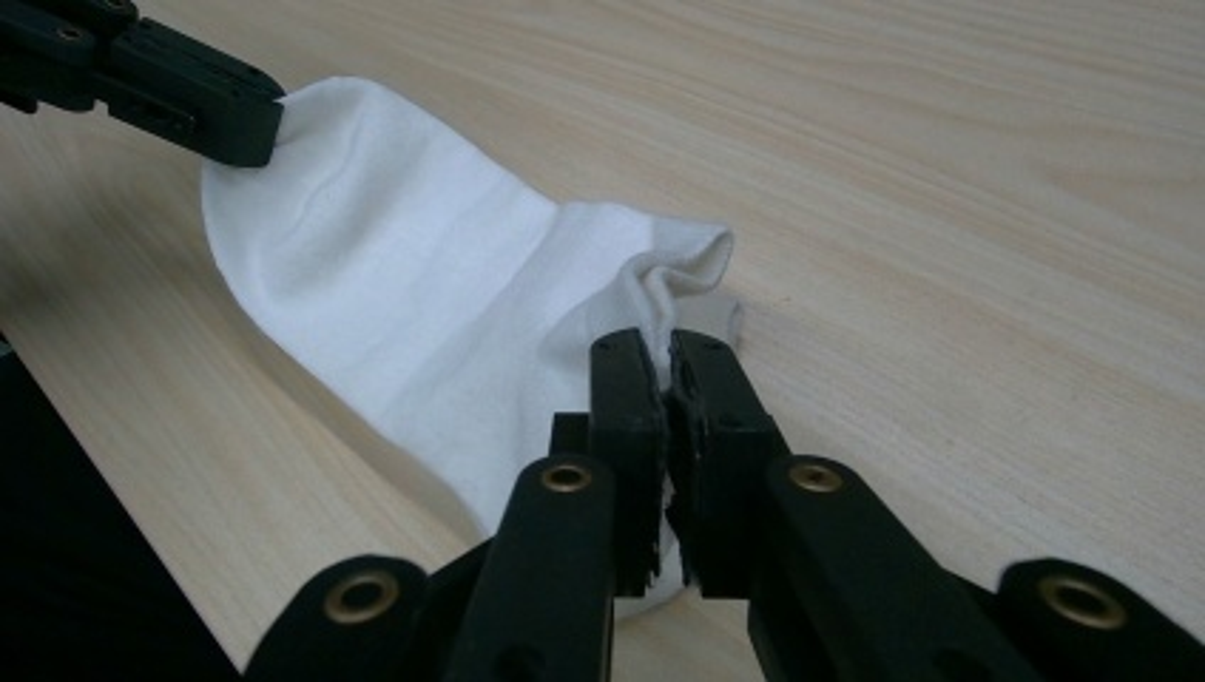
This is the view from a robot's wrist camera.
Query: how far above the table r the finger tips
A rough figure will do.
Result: 0.05 m
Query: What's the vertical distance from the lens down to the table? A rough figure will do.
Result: 0.15 m
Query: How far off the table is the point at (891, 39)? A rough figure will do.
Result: 0.00 m
